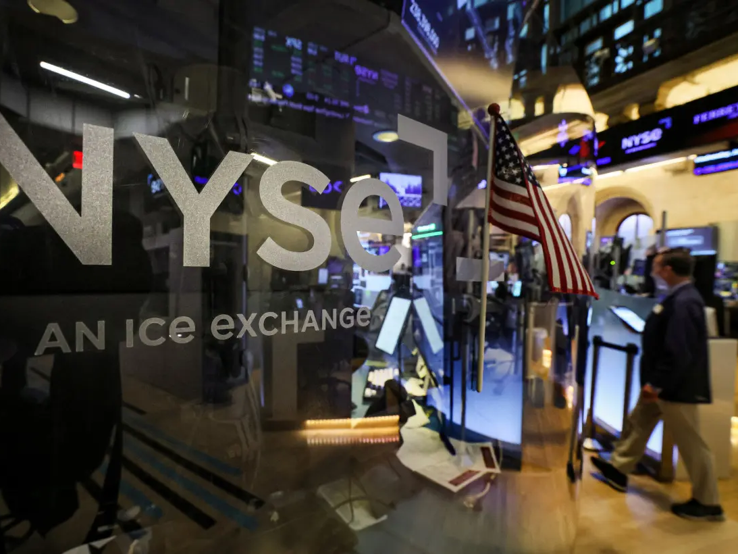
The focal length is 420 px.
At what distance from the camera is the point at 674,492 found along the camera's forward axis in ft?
11.8

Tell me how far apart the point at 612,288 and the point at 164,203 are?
830 cm

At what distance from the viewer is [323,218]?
2.13m

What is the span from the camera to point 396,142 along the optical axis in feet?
8.38

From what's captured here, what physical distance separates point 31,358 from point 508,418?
3.85 metres

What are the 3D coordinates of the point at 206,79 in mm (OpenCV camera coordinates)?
(-755, -919, 1930)

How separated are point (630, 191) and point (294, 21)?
42.3ft

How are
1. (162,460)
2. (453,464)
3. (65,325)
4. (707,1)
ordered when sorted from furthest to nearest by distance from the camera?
(707,1)
(453,464)
(162,460)
(65,325)

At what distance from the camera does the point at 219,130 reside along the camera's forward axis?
6.48ft

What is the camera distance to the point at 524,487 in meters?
3.27

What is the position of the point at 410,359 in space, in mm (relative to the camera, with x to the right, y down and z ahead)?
(289, 572, 2927)

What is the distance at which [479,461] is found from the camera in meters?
3.35

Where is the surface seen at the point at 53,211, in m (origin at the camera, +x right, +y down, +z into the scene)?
(-1.07, -0.22, 1.40)

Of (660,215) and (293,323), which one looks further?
(660,215)

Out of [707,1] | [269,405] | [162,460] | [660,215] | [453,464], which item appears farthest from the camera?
[660,215]

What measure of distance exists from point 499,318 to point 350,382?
210 centimetres

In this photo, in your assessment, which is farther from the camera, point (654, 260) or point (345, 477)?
point (654, 260)

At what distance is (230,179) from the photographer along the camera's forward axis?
1812 millimetres

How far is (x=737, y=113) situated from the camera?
535 cm

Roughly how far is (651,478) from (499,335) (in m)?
1.76

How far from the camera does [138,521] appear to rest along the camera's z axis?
5.77 ft

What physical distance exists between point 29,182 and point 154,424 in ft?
3.62

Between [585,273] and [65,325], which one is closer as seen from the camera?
[65,325]
